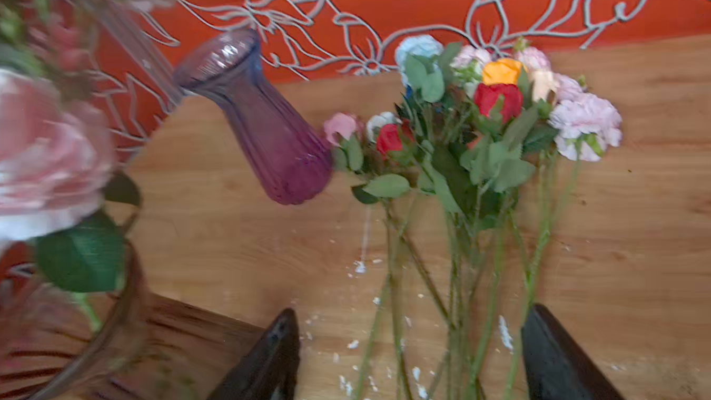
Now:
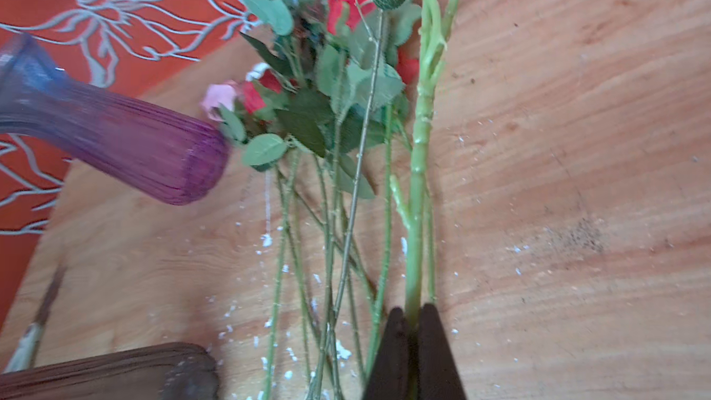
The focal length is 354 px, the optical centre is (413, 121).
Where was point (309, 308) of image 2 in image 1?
[398, 346]
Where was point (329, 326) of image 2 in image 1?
[416, 370]
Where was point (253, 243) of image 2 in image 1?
[345, 264]
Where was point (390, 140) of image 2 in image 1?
[502, 224]
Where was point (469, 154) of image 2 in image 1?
[574, 265]
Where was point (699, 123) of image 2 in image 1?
out of view
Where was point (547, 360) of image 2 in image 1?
out of view
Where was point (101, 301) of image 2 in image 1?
[172, 261]
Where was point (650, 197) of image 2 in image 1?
out of view
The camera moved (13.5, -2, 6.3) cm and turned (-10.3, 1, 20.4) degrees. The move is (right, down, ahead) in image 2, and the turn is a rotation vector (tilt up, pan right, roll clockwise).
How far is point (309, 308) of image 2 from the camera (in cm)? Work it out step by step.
Same point in image 1: (398, 346)
Lens distortion: small, but non-square pixels can throw off triangulation
Depth ≈ 32.1 cm
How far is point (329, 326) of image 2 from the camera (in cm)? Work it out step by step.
Same point in image 1: (416, 370)
Lens distortion: small, but non-square pixels can throw off triangulation
Depth ≈ 30.2 cm
